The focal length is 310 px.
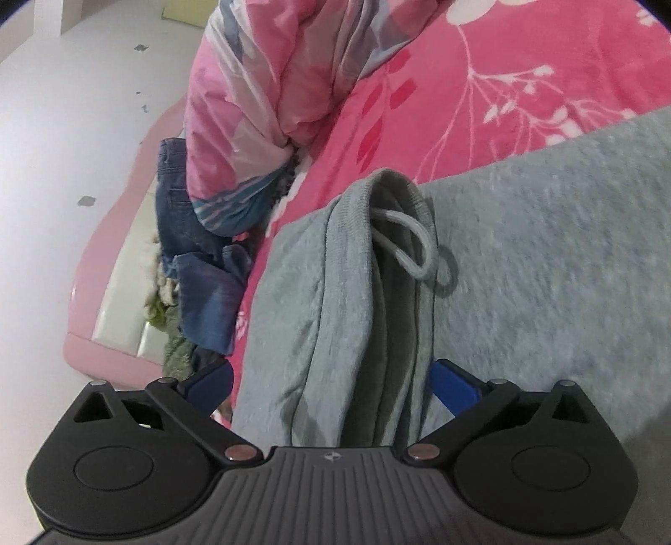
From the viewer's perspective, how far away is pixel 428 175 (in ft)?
0.68

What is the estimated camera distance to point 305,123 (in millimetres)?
466

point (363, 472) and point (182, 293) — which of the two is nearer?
point (363, 472)

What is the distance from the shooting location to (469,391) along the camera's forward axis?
9.1cm

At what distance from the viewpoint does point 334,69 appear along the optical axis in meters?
0.40

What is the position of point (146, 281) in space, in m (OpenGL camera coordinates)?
(-0.665, 0.023, -0.982)

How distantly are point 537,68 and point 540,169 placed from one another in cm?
10.6

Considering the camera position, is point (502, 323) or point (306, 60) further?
point (306, 60)

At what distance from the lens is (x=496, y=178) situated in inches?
4.70

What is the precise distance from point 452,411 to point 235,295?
0.55m

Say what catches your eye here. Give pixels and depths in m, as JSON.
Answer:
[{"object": "pink bed", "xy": [482, 84], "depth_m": 0.176}]

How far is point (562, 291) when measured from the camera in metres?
0.09

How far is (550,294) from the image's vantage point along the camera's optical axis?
96 mm

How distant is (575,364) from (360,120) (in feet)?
1.26

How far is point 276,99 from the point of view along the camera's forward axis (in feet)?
1.37

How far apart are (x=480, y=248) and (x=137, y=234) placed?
1.22 metres

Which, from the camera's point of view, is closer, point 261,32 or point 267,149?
point 261,32

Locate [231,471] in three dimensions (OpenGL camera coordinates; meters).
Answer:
(-0.020, -0.036, -0.051)
